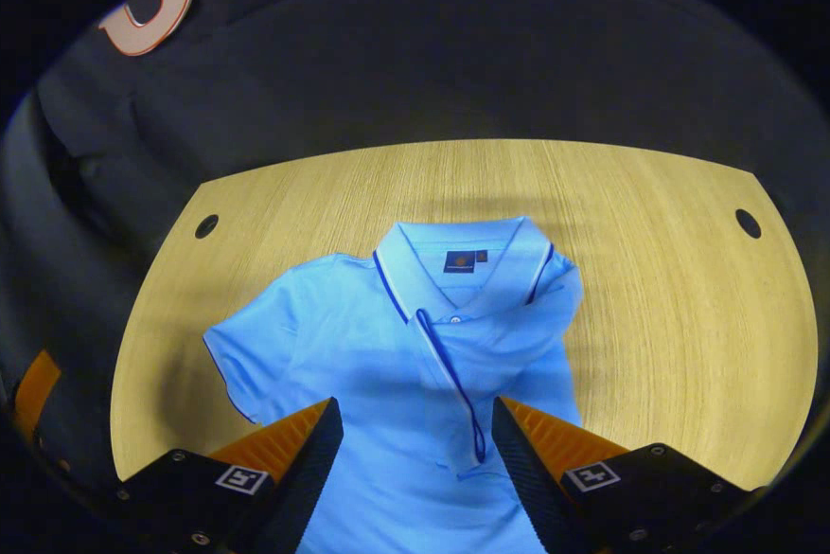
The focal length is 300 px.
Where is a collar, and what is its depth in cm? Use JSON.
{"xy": [508, 291], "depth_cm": 25.9}
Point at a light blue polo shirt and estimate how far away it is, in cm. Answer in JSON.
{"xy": [412, 331], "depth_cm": 26.1}
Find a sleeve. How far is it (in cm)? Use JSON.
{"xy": [252, 338], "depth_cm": 29.1}
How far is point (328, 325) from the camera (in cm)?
28.4
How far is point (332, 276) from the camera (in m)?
0.307
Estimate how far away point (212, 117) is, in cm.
38.5
